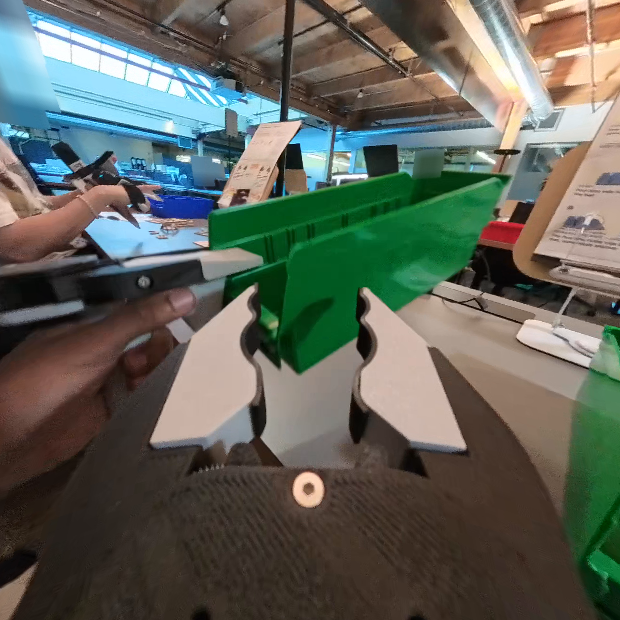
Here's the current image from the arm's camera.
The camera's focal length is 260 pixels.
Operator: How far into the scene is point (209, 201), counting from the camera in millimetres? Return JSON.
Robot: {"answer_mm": 1490}
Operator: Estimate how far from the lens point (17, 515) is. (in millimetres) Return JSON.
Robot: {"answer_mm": 166}
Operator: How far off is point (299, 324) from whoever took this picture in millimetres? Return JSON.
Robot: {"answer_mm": 152}
